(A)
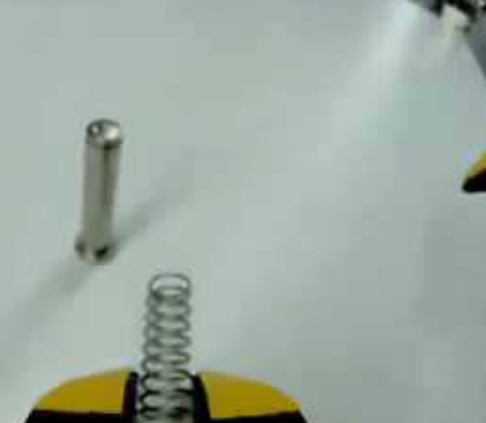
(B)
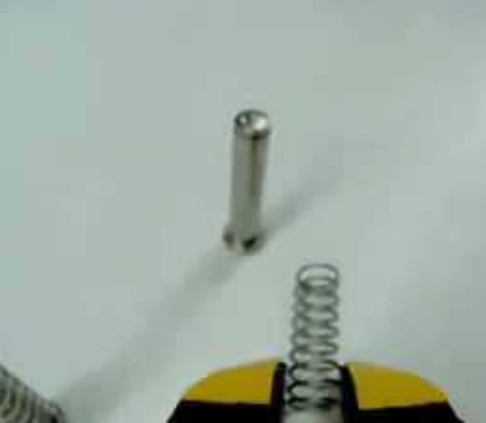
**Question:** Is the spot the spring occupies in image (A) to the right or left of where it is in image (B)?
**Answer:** left

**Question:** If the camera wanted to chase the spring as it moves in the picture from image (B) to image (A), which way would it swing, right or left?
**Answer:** left

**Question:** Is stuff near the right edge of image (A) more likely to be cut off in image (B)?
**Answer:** yes

